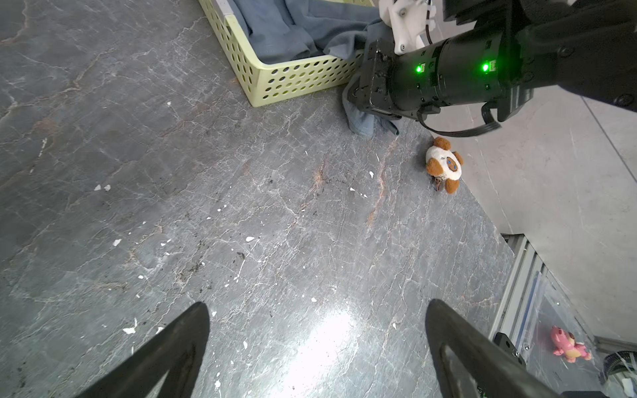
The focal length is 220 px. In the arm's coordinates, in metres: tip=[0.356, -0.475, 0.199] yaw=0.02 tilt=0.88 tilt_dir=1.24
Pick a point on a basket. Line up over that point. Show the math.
Basket: at (273, 83)
Where the gripper would land: (254, 292)
Offset right in the picture ≈ -0.005 m (as if seen from straight overhead; perspective puts the point's pixel right of the landing spot)
Offset up in the picture ≈ 0.222 m
Picture right, in the arm's axes = (cos(yaw), sin(yaw)) = (cos(0.02), sin(0.02)) = (1.000, 0.020)
Picture up, in the arm's axes = (-sin(yaw), cos(yaw)) = (-0.020, 1.000)
Move = offset right · picture right + offset up · picture up = -0.005 · (1.000, 0.020) + 0.222 · (-0.020, 1.000) = (-0.009, 0.222) m
Goal = tip + move = (0.356, -0.475) + (-0.009, 0.222) = (0.347, -0.253) m
Length of the move = √((-0.009)² + 0.222²) = 0.222 m
Lined up before moving (within 0.02 m)? 0.222 ≥ 0.02, so no
